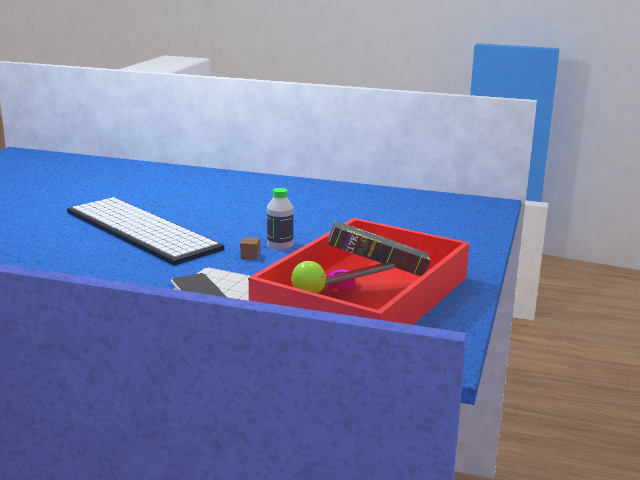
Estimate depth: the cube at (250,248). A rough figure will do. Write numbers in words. one hundred seventy-two centimetres
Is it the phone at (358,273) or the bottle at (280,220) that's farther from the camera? the bottle
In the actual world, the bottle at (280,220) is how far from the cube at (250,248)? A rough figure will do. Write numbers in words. nine centimetres
